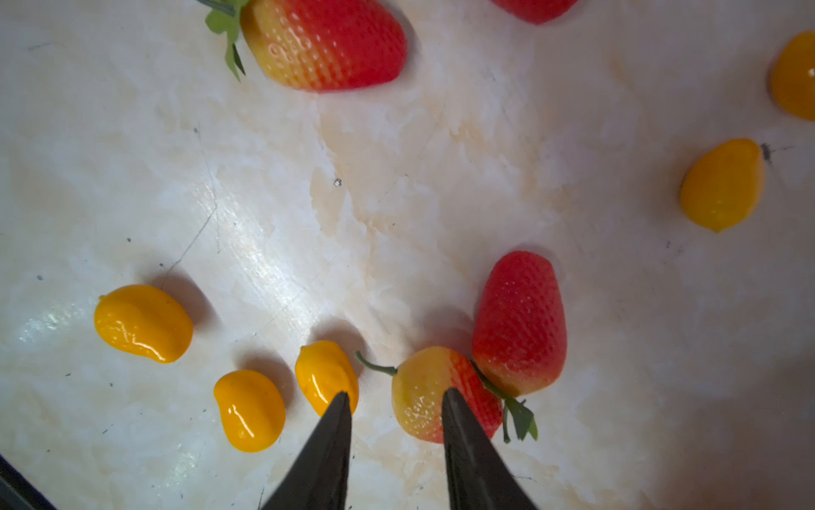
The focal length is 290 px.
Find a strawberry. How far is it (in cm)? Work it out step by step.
Location: (519, 335)
Endpoints: (475, 324), (565, 324)
Size in pixels = 565 - 475 = 90 px
Real size ≈ 3.8 cm
Depth = focal length × real size / size in pixels = 290 × 3.8 / 90 = 12.2 cm
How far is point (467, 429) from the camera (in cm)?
7.9
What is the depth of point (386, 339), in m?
0.146
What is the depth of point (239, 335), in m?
0.144
